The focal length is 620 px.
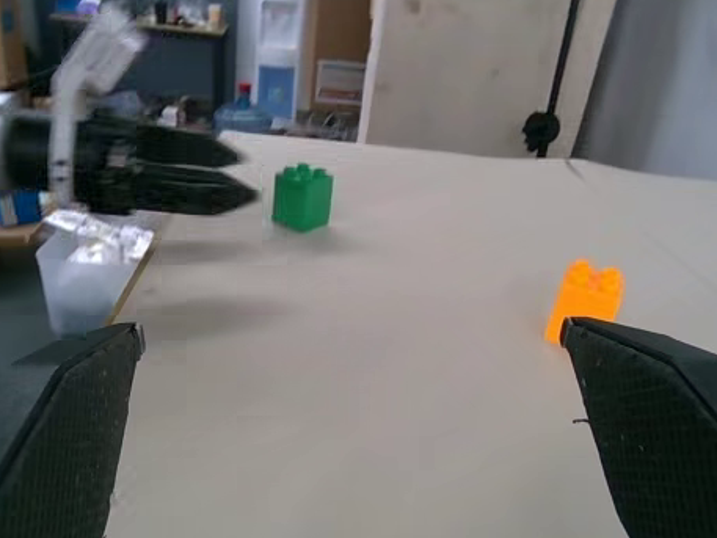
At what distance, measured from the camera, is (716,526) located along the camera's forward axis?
2.64 inches

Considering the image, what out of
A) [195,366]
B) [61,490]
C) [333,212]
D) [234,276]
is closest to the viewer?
[61,490]

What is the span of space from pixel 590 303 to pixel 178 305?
0.719 feet

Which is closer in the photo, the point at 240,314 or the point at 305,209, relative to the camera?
the point at 240,314

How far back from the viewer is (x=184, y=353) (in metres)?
0.293

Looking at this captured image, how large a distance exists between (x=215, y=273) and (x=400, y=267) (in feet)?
0.406

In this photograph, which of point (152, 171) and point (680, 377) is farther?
point (152, 171)

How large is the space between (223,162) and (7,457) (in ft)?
1.137

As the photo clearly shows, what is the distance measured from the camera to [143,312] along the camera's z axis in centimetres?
32.1

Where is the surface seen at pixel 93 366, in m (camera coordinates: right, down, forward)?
(-0.036, 0.013, 0.081)

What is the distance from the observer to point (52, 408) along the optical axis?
6.8 centimetres

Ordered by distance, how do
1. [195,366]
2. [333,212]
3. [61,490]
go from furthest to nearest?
[333,212] → [195,366] → [61,490]

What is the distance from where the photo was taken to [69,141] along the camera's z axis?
32.0cm

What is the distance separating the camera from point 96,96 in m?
0.326

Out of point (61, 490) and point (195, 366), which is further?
point (195, 366)

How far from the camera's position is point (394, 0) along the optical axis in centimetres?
113.8

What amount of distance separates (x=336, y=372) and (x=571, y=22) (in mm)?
1071

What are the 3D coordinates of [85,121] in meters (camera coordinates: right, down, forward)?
(-0.148, -0.080, 0.328)

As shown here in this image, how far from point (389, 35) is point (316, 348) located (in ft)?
3.210

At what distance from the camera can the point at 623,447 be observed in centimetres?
8.6

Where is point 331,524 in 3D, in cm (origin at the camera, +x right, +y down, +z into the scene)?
(-0.9, 8.8, 21.0)

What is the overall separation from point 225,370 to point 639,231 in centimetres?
40.5

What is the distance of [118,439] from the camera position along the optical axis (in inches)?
3.51
